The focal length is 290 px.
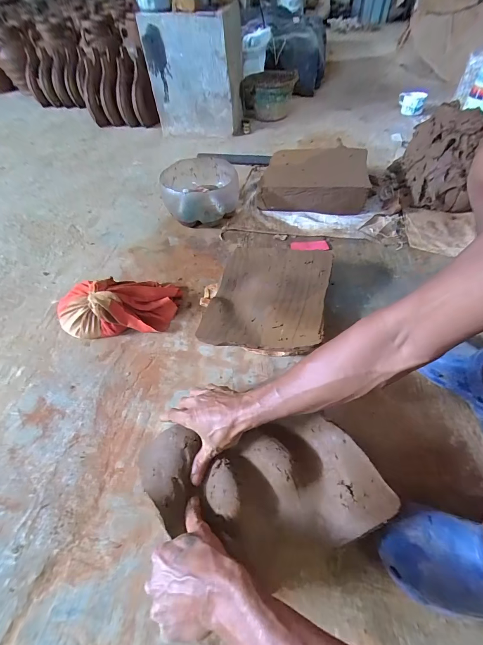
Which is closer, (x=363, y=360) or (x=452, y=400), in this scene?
(x=363, y=360)

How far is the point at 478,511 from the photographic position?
1.448 feet

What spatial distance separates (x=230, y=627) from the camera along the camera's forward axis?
11.07 inches

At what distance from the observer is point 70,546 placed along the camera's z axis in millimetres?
448

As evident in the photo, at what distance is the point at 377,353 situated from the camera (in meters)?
0.343

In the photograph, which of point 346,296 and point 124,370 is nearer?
point 124,370

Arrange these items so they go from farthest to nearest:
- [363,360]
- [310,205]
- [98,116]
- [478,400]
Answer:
[98,116] → [310,205] → [478,400] → [363,360]

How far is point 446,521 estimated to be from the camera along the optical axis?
1.273 feet

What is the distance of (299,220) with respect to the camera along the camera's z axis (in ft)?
2.926

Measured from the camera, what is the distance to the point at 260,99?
138.0 cm

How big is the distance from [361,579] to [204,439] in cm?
29.2

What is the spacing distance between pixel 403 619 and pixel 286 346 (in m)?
0.407

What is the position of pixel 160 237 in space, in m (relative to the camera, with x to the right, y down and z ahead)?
(-0.254, -0.265, 0.905)

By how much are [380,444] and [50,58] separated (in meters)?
2.501

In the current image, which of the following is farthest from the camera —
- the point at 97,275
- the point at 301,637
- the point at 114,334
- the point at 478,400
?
the point at 97,275

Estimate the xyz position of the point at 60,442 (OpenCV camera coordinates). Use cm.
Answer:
(-33.8, 22.3, 53.9)

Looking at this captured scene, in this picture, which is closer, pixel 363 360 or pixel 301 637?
pixel 301 637

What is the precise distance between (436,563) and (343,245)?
69.9cm

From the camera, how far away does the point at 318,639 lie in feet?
0.831

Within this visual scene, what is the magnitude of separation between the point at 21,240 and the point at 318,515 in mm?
1120

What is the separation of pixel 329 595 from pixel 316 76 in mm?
2121

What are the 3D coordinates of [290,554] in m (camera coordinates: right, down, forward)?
(0.068, 0.326, 0.408)

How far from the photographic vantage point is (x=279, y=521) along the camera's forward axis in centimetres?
41.8
